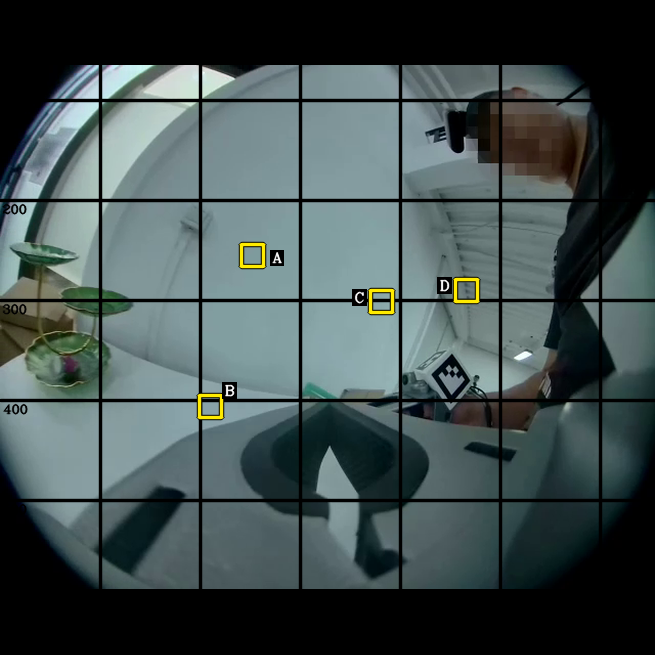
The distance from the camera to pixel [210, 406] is thirty-five centimetres.
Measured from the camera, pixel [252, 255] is fifty-two centimetres away.
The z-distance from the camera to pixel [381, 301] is one hundred two centimetres.
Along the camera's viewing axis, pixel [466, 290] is two hundred fifteen centimetres out.
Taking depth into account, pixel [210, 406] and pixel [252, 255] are fifty-three centimetres apart.
